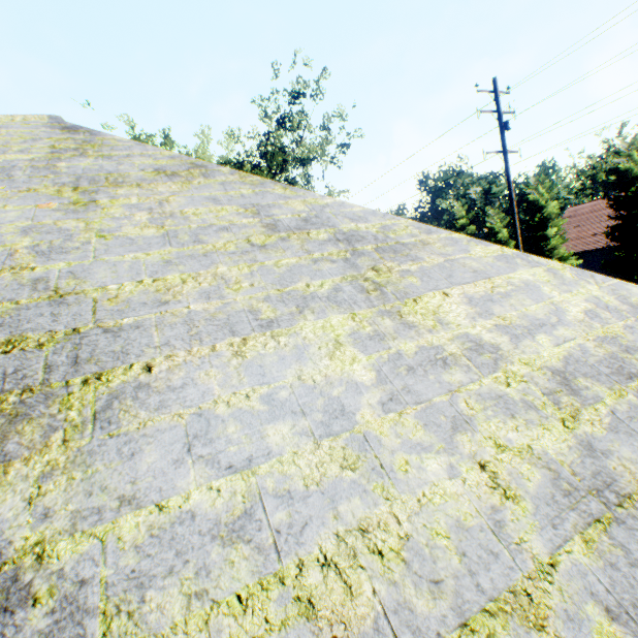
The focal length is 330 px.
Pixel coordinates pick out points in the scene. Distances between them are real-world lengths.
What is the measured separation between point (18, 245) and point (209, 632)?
8.56 ft

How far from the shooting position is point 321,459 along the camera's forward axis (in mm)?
1341

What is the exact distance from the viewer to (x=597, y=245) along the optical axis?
27790 mm

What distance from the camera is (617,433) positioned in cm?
157

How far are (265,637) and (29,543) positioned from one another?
0.79m

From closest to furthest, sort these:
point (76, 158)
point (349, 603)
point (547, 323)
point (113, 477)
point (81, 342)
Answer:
1. point (349, 603)
2. point (113, 477)
3. point (81, 342)
4. point (547, 323)
5. point (76, 158)

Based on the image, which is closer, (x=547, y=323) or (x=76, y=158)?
(x=547, y=323)

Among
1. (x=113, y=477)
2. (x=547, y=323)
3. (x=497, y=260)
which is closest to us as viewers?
(x=113, y=477)

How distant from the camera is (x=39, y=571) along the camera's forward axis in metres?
1.00

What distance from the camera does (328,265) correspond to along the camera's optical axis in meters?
2.45

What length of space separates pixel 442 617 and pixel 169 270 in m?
2.20

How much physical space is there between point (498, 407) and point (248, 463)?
3.96 ft

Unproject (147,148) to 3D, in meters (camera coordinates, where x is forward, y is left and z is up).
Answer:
(4.13, 2.15, 2.15)

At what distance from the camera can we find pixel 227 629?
0.95 m

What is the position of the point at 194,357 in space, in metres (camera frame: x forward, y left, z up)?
(1.68, 0.63, -0.20)

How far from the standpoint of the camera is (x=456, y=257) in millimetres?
2737

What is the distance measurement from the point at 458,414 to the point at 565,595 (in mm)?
675

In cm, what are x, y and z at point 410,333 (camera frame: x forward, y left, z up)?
(197, -55, -9)

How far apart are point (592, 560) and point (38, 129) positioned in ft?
21.2

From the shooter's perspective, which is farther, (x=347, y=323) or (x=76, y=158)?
(x=76, y=158)

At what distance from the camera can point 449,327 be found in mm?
2043

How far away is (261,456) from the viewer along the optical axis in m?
1.33

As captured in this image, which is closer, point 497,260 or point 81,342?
point 81,342
